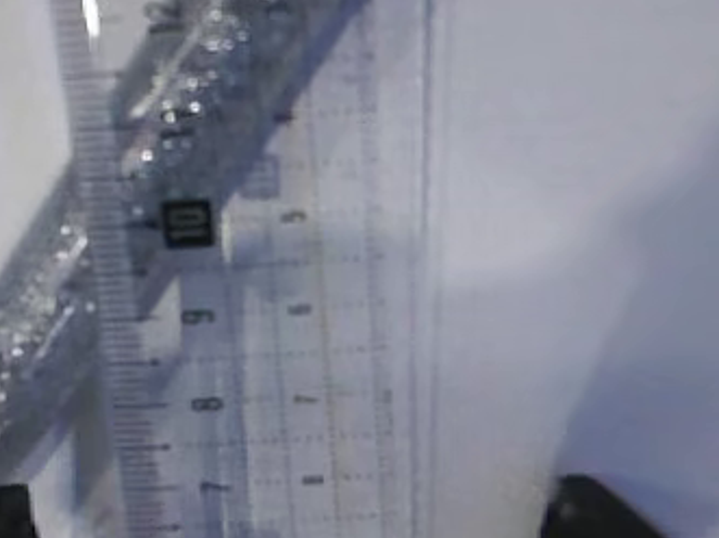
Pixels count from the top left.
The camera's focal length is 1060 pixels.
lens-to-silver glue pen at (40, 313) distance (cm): 11.3
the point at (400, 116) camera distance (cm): 11.4
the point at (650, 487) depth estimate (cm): 12.0
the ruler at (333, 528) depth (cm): 12.3
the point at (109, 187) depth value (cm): 10.9
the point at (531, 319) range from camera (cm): 11.8
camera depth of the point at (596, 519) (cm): 10.6
